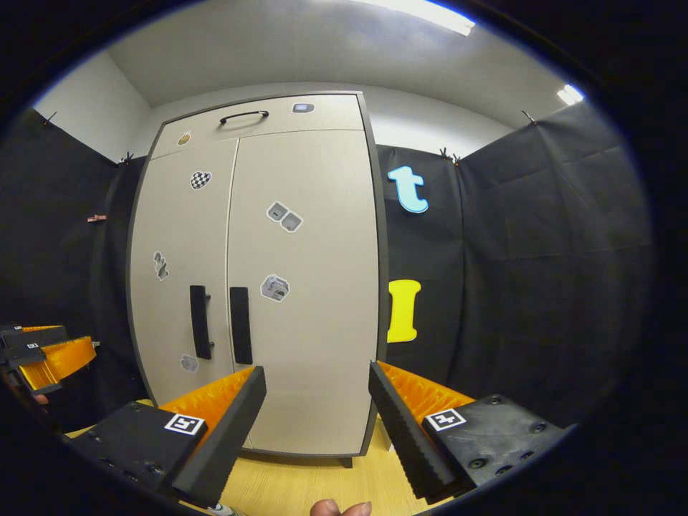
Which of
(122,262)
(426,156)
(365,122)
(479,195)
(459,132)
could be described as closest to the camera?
(365,122)

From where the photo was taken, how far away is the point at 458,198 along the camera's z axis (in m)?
1.143

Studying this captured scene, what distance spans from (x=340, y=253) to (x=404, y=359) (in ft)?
2.917

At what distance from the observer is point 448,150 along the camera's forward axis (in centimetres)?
125.9

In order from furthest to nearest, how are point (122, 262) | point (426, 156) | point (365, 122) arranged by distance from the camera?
1. point (426, 156)
2. point (122, 262)
3. point (365, 122)

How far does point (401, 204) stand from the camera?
3.445ft

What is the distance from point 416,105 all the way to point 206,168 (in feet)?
5.581

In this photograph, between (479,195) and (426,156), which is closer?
(479,195)

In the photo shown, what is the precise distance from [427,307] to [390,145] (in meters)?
1.001

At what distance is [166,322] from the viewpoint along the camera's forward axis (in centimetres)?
33.6

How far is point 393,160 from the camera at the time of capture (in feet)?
3.668

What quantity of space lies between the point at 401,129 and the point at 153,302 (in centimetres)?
157.0

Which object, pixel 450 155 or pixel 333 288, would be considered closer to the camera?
pixel 333 288

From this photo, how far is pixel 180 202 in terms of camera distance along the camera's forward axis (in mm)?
362

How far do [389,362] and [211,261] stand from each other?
94.6 cm

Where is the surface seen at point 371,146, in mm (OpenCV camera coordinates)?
(62, -251, 407)

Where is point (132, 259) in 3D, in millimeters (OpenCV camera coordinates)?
(-444, -1, 334)

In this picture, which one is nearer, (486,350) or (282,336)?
(282,336)

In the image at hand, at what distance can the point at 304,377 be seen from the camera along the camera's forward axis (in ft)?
1.109

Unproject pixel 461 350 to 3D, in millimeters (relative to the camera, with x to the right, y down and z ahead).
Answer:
(634, 531, 995)

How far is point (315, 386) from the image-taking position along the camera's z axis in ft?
1.109

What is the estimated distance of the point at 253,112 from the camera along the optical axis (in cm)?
39.2

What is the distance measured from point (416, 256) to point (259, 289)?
85.3cm
